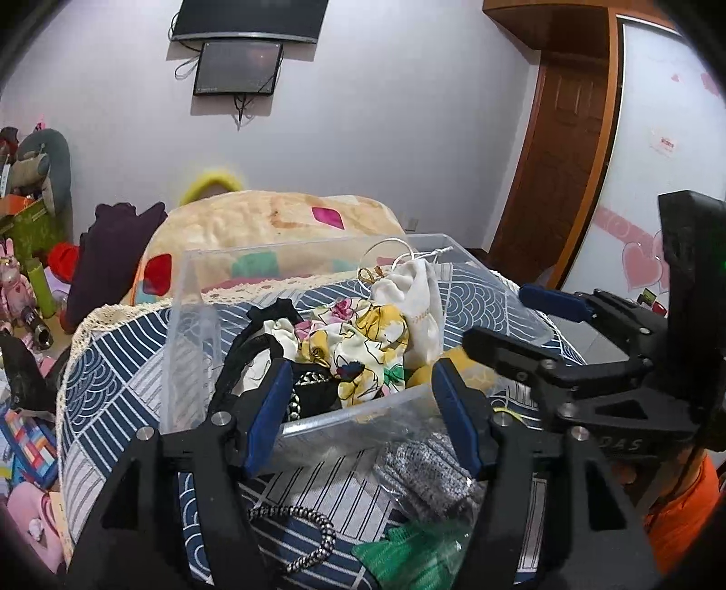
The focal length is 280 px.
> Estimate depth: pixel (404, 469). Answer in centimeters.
~13.3 centimeters
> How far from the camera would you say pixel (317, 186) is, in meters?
~1.483 meters
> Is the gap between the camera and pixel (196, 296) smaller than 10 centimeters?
nope
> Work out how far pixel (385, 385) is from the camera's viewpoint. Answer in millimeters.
~152 millimeters
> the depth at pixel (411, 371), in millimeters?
~197 millimeters
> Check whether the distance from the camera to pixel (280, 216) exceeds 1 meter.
nope
